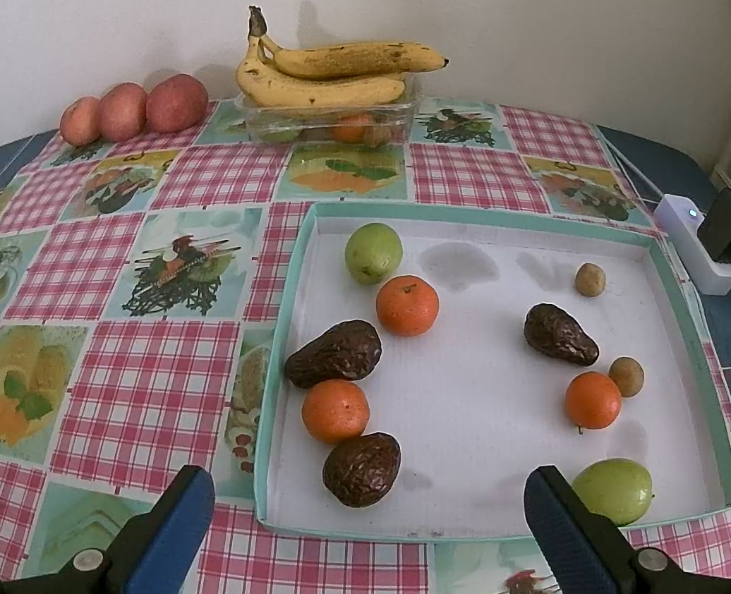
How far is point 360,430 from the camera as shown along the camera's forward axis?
219 mm

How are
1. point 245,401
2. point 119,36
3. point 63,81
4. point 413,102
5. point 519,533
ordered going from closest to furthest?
point 519,533 < point 245,401 < point 413,102 < point 119,36 < point 63,81

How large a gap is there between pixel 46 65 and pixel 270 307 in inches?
23.19

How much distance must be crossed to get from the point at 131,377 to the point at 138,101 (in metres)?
0.380

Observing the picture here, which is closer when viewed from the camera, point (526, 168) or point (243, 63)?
point (243, 63)

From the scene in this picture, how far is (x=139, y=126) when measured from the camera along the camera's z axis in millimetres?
473

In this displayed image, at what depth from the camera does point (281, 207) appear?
1.171 feet

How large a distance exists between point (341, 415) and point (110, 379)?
0.552 ft

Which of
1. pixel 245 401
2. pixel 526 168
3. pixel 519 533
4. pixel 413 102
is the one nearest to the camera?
pixel 519 533

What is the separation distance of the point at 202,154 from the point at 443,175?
250 millimetres

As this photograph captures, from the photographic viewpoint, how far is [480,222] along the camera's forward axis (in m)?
0.322

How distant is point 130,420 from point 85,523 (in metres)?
0.074

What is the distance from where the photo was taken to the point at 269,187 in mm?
372

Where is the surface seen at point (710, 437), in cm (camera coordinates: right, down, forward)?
(23.5, 8.6, 21.3)

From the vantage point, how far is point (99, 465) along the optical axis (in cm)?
21.7

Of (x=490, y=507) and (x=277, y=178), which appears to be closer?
(x=490, y=507)

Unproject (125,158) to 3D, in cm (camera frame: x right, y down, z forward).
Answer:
(-27.9, -17.2, 43.7)

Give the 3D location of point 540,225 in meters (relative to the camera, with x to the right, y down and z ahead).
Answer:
(0.136, -0.059, 0.318)

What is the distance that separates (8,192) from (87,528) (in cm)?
47.8

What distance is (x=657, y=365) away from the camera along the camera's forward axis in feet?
0.860

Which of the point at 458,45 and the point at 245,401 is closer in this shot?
the point at 245,401

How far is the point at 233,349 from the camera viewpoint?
10.76 inches

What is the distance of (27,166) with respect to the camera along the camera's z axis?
464mm
